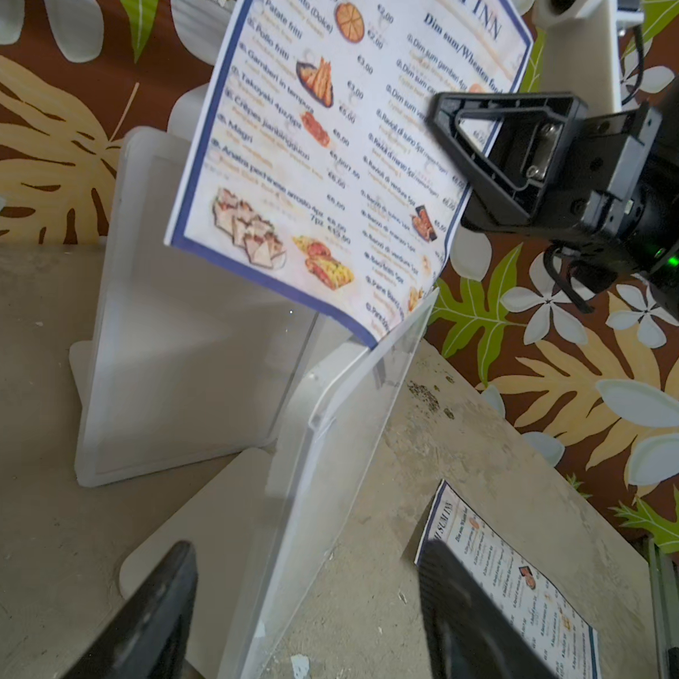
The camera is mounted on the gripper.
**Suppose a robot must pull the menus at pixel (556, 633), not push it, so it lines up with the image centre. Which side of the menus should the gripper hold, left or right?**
left

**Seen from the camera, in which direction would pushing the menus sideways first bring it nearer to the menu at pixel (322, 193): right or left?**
left

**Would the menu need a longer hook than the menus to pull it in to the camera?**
no

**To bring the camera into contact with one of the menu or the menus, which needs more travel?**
the menus

